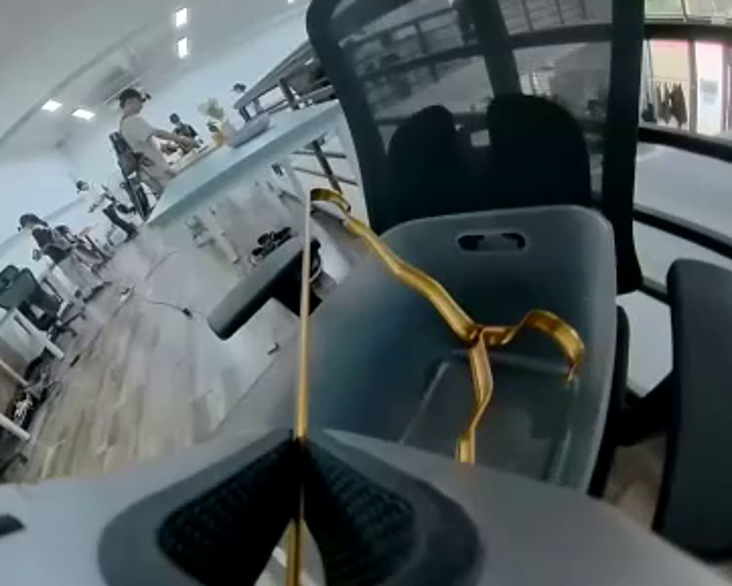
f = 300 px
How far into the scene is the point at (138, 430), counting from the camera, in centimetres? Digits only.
116.1
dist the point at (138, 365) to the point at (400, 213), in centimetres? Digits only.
190.8
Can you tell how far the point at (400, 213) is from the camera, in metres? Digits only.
0.546
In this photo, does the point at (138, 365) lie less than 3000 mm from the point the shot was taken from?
yep
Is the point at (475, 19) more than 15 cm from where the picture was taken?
yep
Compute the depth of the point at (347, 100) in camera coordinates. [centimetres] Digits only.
49.4
